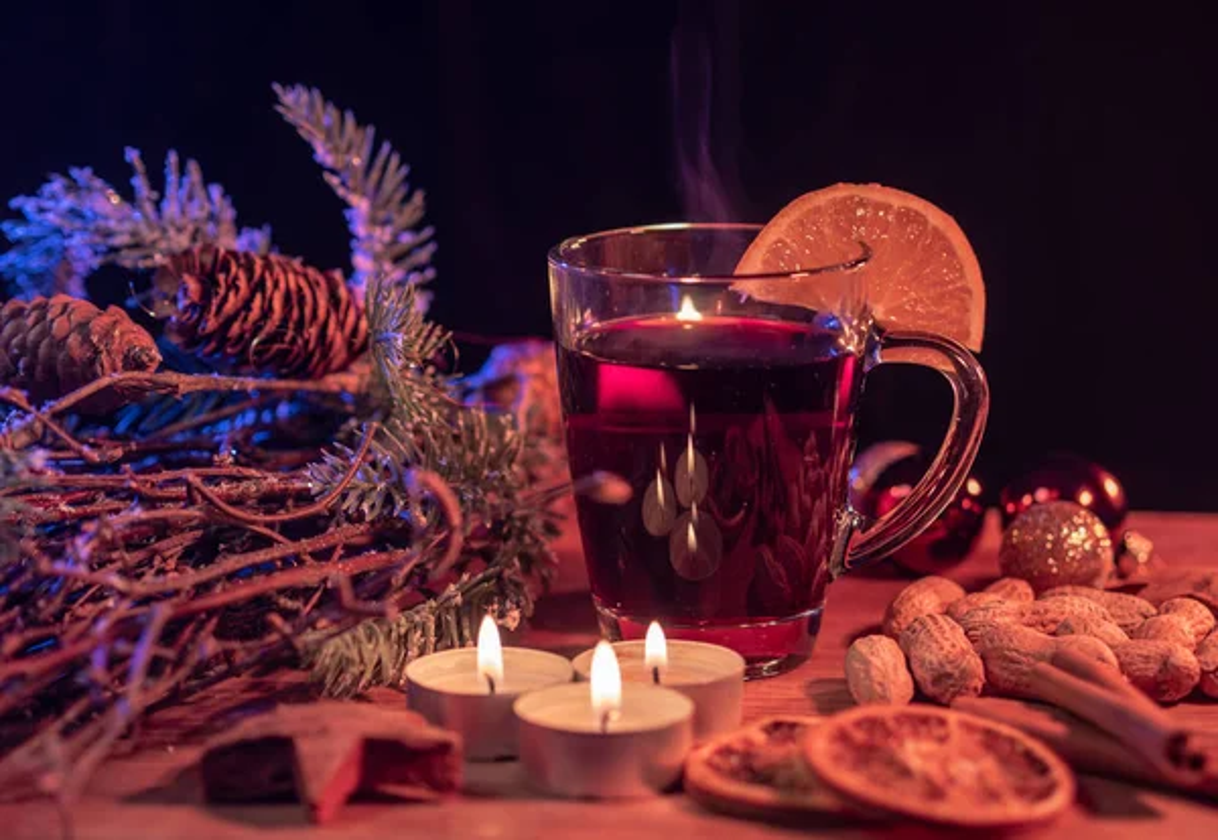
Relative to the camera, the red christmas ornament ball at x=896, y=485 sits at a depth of 72.1 centimeters.
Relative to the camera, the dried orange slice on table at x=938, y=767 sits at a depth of 50.7 centimeters.
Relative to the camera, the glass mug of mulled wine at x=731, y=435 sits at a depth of 59.4 centimeters.
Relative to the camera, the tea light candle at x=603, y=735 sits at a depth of 52.0 centimeters.
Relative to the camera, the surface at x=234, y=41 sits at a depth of 86.4 centimeters.
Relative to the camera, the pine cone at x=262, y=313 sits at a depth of 68.9 centimeters.
